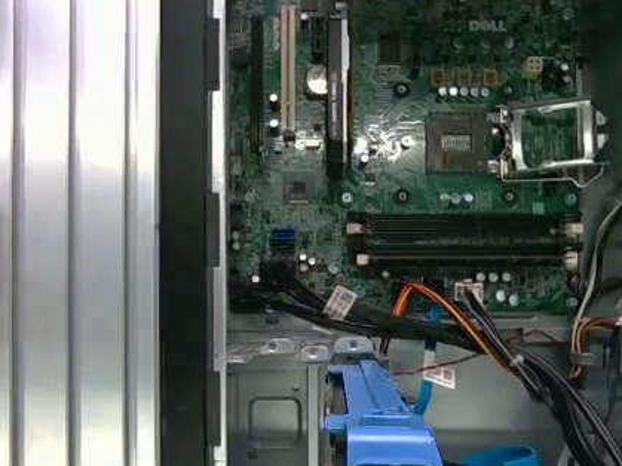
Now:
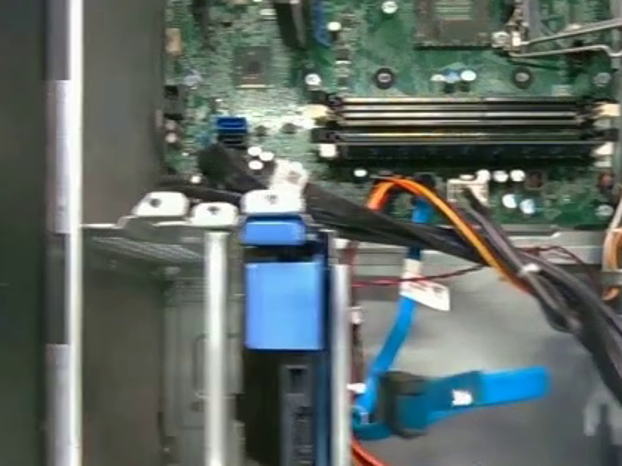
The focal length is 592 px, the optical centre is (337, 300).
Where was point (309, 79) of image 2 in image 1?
[344, 197]
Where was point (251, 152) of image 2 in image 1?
[299, 257]
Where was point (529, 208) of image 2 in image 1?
[514, 301]
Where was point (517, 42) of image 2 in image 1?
[506, 170]
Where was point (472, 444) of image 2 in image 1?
out of view
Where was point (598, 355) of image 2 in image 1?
[566, 427]
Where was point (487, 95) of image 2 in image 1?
[483, 212]
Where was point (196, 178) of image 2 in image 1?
[256, 278]
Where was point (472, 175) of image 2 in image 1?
[472, 279]
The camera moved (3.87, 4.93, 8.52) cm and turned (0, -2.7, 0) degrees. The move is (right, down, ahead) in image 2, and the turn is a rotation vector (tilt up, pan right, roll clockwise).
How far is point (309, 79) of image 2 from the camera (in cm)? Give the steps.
Match in image 1: (344, 197)
Lens distortion: small
With the camera's turn undone = (344, 197) rotated by (0, 2.7, 0) degrees = (372, 197)
Shift in y = 197 - 79 = 118 px
Pixels from centre = 197 - 300 = -103 px
Depth = (focal length × move down - pixels from centre × move ahead) / shift = (592 × 4.93 - (-103) × 8.52) / 118 = (2918.56 - (-877.56)) / 118 = 3796.12 / 118 = 32.2 cm
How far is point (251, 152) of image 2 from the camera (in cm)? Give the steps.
Match in image 1: (299, 257)
Lens distortion: small
With the camera's turn undone = (299, 257) rotated by (0, 2.7, 0) degrees = (327, 257)
Shift in y = 257 - 152 = 105 px
Pixels from centre = 257 - 300 = -43 px
Depth = (focal length × move down - pixels from centre × move ahead) / shift = (592 × 4.93 - (-43) × 8.52) / 105 = (2918.56 - (-366.36)) / 105 = 3284.92 / 105 = 31.3 cm
